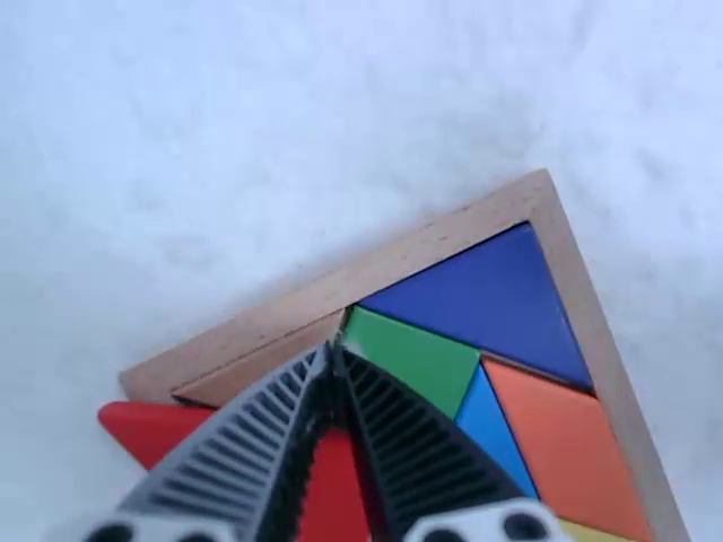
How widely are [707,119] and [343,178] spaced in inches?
3.89

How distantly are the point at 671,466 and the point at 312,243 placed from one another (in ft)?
0.40

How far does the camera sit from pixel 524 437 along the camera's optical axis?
0.14 m

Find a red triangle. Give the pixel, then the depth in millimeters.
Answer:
[141,427], 128 millimeters

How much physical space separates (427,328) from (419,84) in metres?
0.06

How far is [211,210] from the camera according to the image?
0.428 feet

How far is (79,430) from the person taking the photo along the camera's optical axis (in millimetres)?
135

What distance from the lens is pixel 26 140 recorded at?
0.411ft

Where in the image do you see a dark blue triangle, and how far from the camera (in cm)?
[486,294], 12.8 cm

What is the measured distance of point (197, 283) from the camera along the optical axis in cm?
13.2

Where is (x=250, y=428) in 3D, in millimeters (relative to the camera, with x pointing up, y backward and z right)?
(-30, -96, -21)

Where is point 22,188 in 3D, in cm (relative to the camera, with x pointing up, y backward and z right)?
(2.0, -12.6, -8.4)

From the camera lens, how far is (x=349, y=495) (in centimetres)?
13.3

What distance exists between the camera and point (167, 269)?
0.13 meters

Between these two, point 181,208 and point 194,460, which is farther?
point 181,208

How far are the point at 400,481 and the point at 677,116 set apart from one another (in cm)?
11.9

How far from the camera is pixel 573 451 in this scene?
13.6cm
